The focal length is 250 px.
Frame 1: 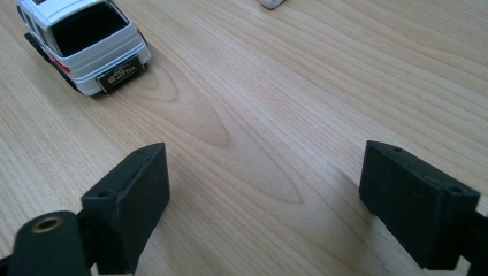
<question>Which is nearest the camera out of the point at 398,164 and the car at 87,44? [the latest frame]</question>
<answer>The point at 398,164.</answer>
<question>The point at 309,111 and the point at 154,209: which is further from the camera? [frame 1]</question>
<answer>The point at 309,111.</answer>
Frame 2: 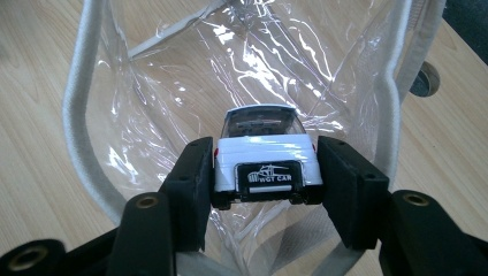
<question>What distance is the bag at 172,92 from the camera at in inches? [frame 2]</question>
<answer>11.1 in.</answer>
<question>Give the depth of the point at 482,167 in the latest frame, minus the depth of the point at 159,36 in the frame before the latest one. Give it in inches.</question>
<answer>5.5 in.</answer>
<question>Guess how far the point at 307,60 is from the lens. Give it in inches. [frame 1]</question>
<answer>5.5 in.</answer>
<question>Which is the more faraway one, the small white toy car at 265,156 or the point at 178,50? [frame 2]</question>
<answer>The point at 178,50.</answer>
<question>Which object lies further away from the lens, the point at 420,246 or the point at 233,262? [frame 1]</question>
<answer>The point at 233,262.</answer>
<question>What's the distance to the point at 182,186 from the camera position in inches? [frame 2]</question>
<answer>2.7 in.</answer>
